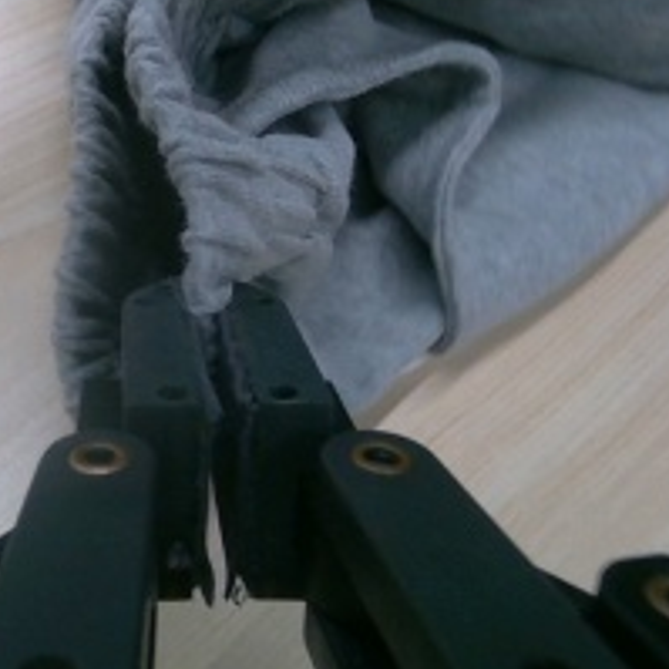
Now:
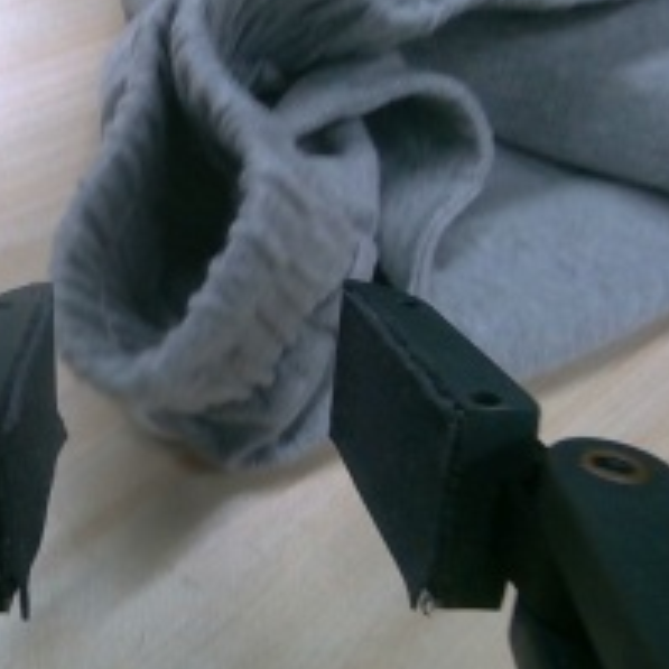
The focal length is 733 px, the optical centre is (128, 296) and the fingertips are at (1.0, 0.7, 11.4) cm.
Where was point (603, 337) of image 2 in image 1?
[602, 246]
